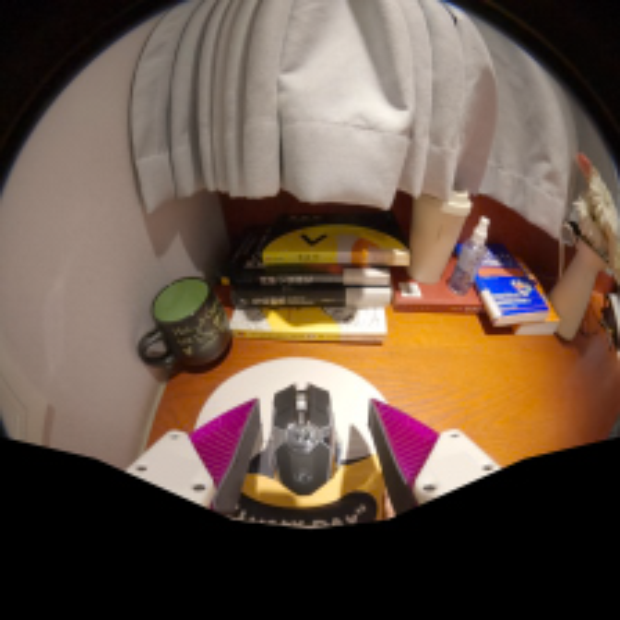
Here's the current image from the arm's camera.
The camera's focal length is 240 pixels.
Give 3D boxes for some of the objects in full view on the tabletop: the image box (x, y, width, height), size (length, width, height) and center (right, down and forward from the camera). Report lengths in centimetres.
black mug: [138, 277, 94, 94], [11.9, 7.6, 10.0], [-15.8, 3.8, 27.4] cm

